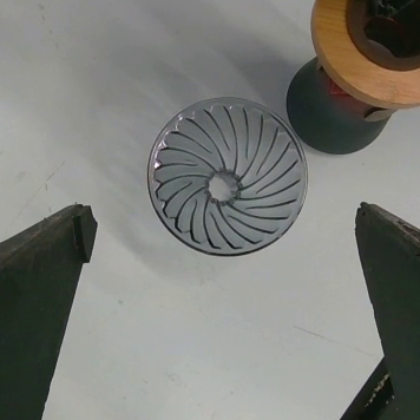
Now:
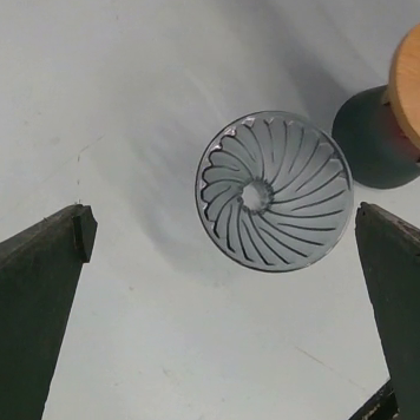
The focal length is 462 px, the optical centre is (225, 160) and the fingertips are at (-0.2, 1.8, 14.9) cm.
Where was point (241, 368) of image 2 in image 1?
[243, 358]
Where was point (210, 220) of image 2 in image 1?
[170, 217]
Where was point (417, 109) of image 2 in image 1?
[343, 58]
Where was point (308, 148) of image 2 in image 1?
[255, 127]
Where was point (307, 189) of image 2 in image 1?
[265, 168]
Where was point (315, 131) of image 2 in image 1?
[257, 109]
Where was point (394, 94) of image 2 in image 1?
[319, 49]
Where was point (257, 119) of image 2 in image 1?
[197, 110]
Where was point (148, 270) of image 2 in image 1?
[133, 281]
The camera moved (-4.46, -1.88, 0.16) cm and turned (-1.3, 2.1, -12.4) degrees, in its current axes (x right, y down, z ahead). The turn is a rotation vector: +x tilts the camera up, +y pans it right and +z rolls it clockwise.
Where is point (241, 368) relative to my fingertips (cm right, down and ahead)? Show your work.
Match in image 1: (243, 358)
Lens distortion: small
With the camera's turn undone = (243, 358) rotated by (1.3, -2.1, 12.4) degrees = (185, 343)
Shift in x = 185 - 241 = -56 px
Pixels from centre = 185 - 225 = -40 px
Depth = (focal length * move right - pixels from centre * move ahead) / shift = (462 * (-4.46) - (-40) * 0.16) / (-56) = (-2060.52 - (-6.4)) / (-56) = -2054.12 / (-56) = 36.7 cm
Right of the camera = (x - centre x) * depth / focal length = (241 - 225) * 36.7 / 462 = 1.3 cm
Down from the camera = (y - centre y) * depth / focal length = (368 - 160) * 36.7 / 462 = 16.5 cm
From the fingertips = (right, down, depth) - fingertips = (1.3, 16.5, 36.7) - (-0.2, 1.8, 14.9) = (1.5, 14.7, 21.8) cm
Between the fingers? no
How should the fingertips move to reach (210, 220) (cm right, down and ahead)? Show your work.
Match in image 1: (170, 217)
Lens distortion: small
With the camera's turn undone = (170, 217) rotated by (1.3, -2.1, 12.4) degrees = (143, 192)
Shift in x = 143 - 210 = -67 px
Pixels from centre = 143 - 225 = -82 px
Depth = (focal length * move right - pixels from centre * move ahead) / shift = (462 * (-4.46) - (-82) * 0.16) / (-67) = (-2060.52 - (-13.12)) / (-67) = -2047.4 / (-67) = 30.6 cm
Right of the camera = (x - centre x) * depth / focal length = (210 - 225) * 30.6 / 462 = -1.0 cm
Down from the camera = (y - centre y) * depth / focal length = (220 - 160) * 30.6 / 462 = 4.0 cm
From the fingertips = (right, down, depth) - fingertips = (-1.0, 4.0, 30.6) - (-0.2, 1.8, 14.9) = (-0.8, 2.2, 15.7) cm
Between the fingers? no
